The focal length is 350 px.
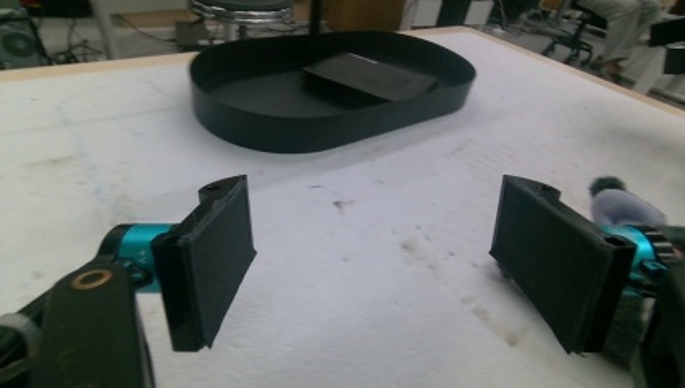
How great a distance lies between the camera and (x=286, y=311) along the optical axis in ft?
0.54

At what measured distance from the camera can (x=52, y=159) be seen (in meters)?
0.22

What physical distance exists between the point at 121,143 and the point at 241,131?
0.269 ft

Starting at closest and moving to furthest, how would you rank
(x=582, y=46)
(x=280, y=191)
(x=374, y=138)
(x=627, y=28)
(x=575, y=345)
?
(x=575, y=345) → (x=280, y=191) → (x=374, y=138) → (x=627, y=28) → (x=582, y=46)

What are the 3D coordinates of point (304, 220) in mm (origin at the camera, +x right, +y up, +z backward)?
(-23, -16, -210)

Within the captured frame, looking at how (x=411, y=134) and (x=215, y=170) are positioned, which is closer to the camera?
(x=215, y=170)

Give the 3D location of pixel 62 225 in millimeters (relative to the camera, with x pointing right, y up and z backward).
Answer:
(-147, -16, -182)

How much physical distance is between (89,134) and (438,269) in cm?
24.9

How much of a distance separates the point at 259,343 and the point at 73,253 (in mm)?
104

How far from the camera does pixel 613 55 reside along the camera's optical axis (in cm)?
255.7

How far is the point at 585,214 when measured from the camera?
0.838ft

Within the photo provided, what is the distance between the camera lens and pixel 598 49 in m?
3.14

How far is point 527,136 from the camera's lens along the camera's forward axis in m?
0.34

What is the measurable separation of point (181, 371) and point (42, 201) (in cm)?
13.4

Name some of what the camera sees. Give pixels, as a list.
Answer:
- plush toy [617,202]

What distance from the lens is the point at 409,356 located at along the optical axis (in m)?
0.16

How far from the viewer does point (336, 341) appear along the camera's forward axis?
156 mm

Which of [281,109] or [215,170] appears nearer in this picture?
[215,170]
